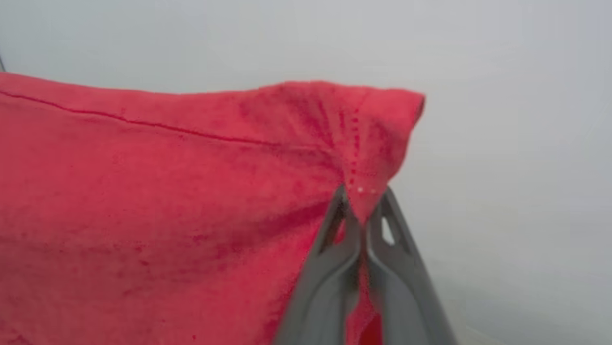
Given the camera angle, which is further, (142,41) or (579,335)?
(142,41)

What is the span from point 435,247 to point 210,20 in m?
0.48

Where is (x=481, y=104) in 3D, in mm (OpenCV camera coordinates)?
(207, -82, 448)

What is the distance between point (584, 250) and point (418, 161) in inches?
9.38

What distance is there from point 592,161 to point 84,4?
0.84 meters

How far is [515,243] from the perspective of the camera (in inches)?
19.76

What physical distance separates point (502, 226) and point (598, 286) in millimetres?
142

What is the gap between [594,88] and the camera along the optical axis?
1.230 ft

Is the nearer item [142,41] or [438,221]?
[438,221]

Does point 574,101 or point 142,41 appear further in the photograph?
point 142,41

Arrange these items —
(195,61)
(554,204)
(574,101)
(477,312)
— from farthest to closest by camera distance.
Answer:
1. (195,61)
2. (477,312)
3. (554,204)
4. (574,101)

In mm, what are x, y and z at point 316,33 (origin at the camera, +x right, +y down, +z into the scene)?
(14, -184, 527)

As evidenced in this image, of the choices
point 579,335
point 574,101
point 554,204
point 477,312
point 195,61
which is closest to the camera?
point 574,101

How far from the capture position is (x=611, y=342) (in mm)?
482

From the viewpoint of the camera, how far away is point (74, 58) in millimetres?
843

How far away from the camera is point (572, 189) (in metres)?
0.43

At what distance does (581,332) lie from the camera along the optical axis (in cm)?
50.1

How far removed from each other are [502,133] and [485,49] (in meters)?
0.10

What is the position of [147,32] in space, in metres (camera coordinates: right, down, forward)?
(-0.263, -0.233, 0.698)

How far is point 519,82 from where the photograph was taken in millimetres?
414

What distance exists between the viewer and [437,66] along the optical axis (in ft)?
1.50

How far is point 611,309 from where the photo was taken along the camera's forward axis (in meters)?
0.47

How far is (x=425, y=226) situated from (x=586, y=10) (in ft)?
1.10
